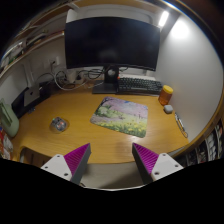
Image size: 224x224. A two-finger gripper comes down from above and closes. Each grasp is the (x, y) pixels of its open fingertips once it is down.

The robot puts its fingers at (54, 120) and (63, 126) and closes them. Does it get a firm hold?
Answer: No

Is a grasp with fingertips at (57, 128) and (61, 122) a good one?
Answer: No

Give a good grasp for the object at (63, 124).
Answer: [[54, 130], [64, 119]]

